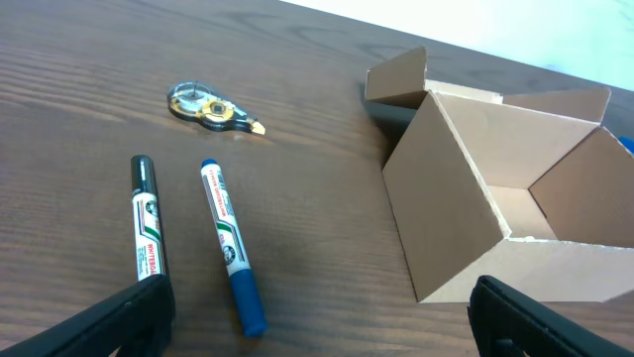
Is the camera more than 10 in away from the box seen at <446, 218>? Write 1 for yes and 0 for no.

0

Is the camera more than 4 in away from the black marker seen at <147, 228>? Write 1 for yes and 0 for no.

1

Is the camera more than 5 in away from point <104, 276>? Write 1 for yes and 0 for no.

1

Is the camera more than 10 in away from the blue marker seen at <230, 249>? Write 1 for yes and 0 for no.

0

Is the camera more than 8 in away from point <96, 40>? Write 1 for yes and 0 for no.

1

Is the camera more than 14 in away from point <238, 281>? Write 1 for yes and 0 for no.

0

